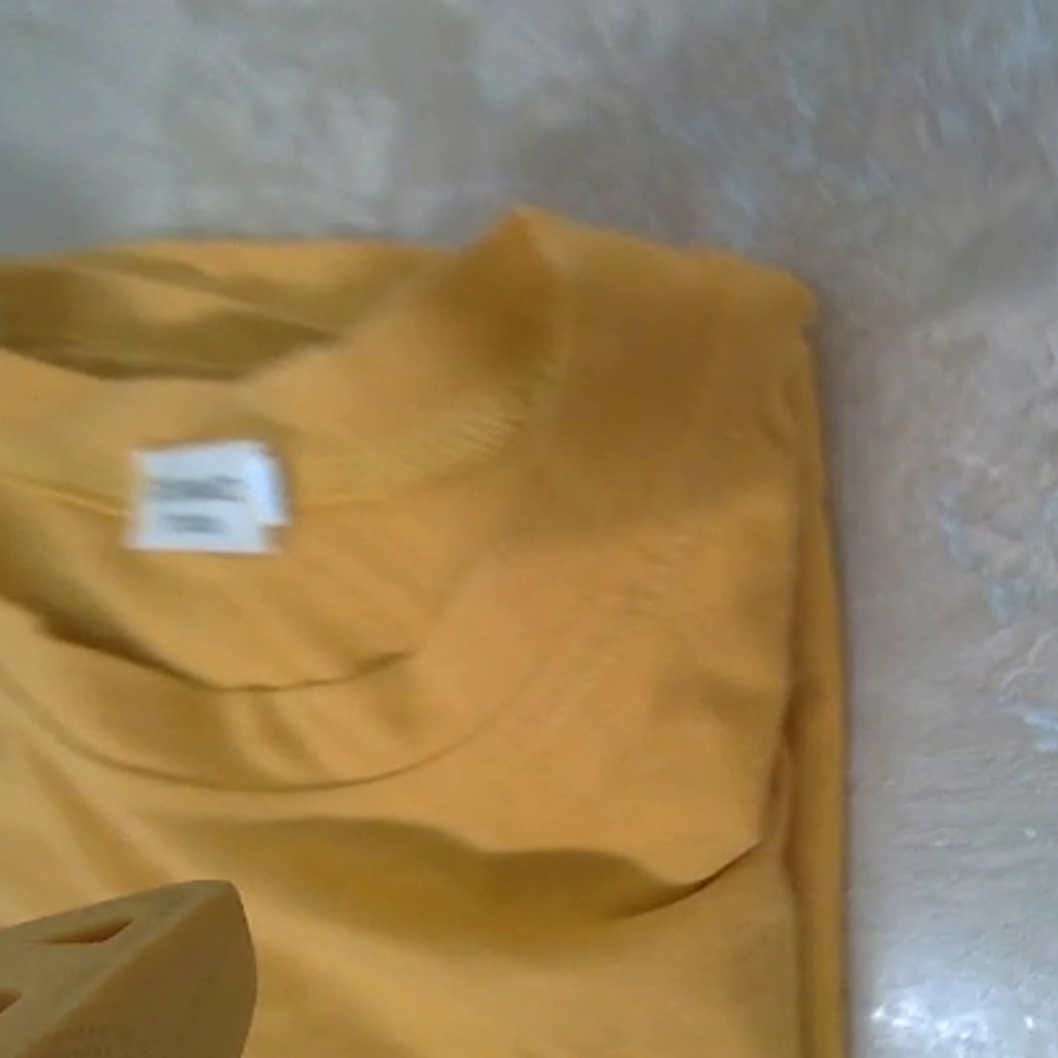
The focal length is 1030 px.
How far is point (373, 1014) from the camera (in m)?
0.162
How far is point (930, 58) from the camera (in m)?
0.132
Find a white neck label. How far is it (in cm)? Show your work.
Pixel: (208, 493)
Opposite edges: (206, 443), (206, 551)
Span in the image = 551 - 443 = 108 px
True span ~ 1.7 cm
Distance = focal length * true span / span in the image = 1030 * 1.7 / 108 = 16.2 cm
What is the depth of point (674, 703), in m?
0.139
